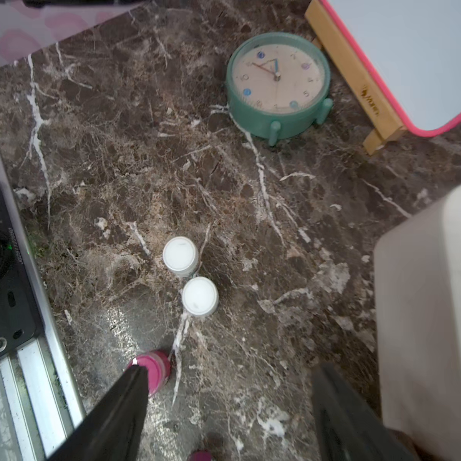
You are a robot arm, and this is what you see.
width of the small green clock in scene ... 13 cm
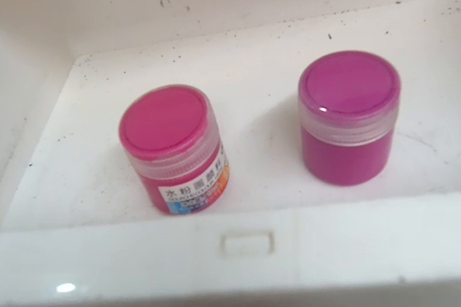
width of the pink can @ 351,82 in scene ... 3 cm
